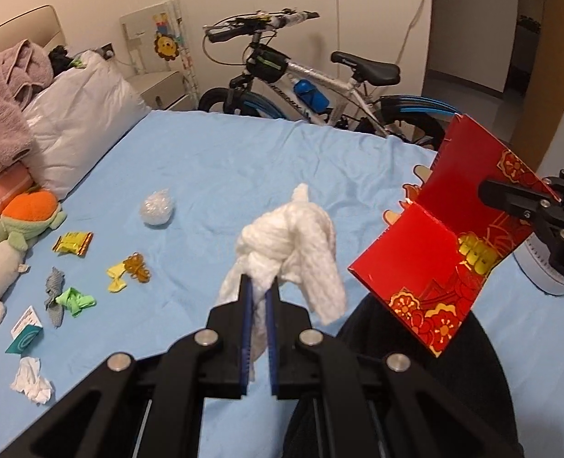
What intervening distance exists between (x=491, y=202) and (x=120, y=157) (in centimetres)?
86.3

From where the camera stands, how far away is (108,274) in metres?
0.455

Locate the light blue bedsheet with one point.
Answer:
(212, 164)

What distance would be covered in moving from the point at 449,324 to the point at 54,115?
35.20 inches

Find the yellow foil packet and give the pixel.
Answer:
(73,242)

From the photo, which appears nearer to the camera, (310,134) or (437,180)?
(437,180)

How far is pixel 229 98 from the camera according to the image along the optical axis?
1.048 metres

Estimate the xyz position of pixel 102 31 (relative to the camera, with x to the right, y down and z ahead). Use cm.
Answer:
(-97.6, -109.0, 102.2)

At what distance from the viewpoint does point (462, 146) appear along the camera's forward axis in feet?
0.477

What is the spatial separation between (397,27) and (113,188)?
3.967 ft

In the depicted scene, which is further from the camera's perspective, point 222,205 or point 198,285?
point 222,205

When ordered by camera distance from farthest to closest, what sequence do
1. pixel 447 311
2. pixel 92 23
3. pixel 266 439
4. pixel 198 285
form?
pixel 92 23 > pixel 198 285 > pixel 266 439 > pixel 447 311

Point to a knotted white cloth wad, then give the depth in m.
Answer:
(289,246), 0.119 m

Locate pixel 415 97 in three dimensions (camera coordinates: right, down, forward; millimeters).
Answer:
(499, -469, 863)

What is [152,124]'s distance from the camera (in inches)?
32.83

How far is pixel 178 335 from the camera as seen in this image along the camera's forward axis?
0.383m

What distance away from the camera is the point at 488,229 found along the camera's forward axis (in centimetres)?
13.8

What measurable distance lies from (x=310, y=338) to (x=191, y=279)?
40.7 cm

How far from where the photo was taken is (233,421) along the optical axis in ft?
0.983

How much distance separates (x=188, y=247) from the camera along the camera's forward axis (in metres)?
0.494
